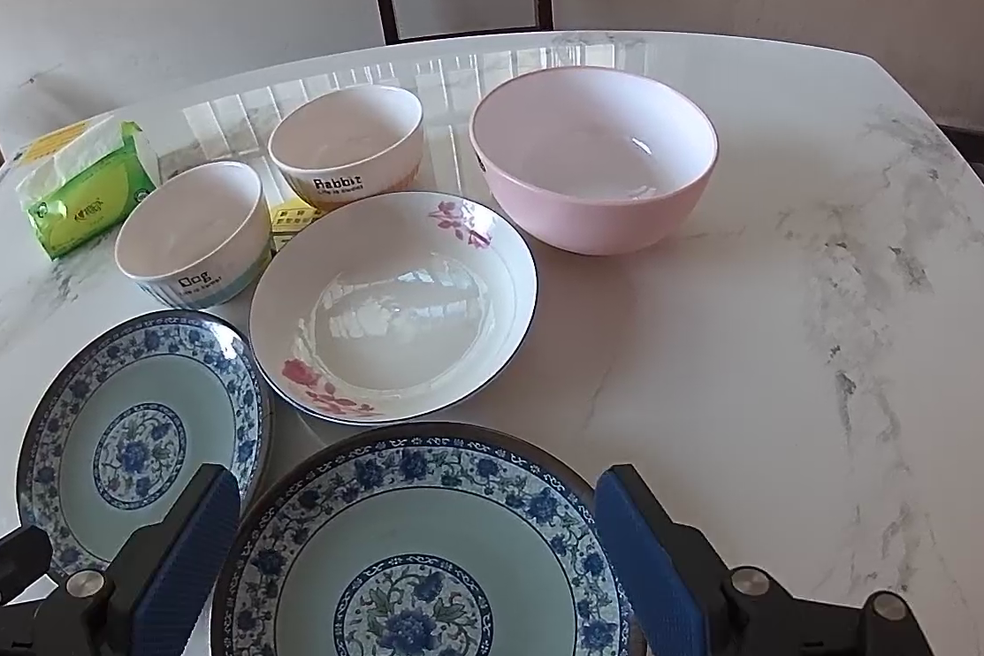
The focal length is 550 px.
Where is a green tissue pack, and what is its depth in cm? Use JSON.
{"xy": [81, 189], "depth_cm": 42.2}
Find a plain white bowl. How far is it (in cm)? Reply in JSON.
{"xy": [194, 241], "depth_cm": 38.6}
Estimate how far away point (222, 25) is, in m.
1.040
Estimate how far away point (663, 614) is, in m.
0.078
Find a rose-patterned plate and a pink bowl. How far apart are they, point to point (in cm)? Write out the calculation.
Rose-patterned plate: at (400, 301), depth ≈ 34.5 cm
Pink bowl: at (597, 162), depth ≈ 34.5 cm
Difference across the image ≈ 16.4 cm
Depth difference = 34.5 - 34.5 = 0.0 cm
Straight-line distance = √(difference across the image² + depth difference²) = √(16.4² + 0.0²) = 16.4 cm
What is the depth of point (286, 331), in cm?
32.6
